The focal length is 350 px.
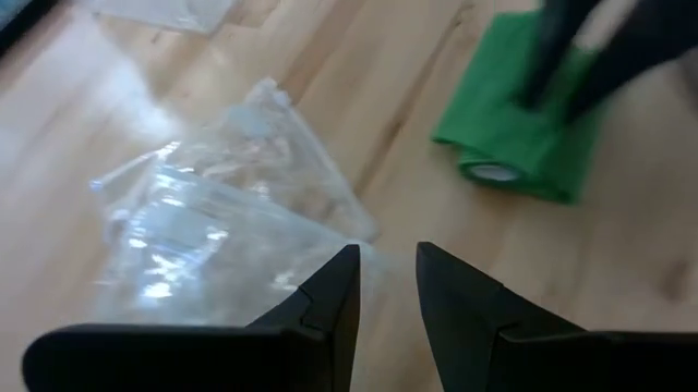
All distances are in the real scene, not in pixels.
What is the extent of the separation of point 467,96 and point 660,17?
96mm

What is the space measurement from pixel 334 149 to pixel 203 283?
0.128m

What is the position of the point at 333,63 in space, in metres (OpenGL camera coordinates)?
(-0.015, 0.115, -0.299)

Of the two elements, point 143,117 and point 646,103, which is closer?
point 646,103

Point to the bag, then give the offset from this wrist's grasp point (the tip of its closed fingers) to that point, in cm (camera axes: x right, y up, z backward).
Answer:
(219, 207), offset (-10.6, 1.3, -14.7)

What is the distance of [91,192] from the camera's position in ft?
0.984

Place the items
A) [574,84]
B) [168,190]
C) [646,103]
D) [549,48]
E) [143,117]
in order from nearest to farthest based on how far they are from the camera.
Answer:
1. [549,48]
2. [574,84]
3. [646,103]
4. [168,190]
5. [143,117]

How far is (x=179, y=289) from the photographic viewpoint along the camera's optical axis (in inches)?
9.18

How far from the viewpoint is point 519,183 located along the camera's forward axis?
209 mm

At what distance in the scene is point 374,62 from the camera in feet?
0.948

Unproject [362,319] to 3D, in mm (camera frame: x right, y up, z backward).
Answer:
(7, -72, -209)

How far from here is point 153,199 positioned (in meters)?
0.280

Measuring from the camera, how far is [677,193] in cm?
20.0

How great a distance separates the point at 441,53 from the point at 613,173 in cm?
14.8

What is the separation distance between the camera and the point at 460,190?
229 mm

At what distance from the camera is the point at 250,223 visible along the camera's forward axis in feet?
0.798

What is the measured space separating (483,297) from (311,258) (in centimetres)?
16.1

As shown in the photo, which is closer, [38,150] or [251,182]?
[251,182]
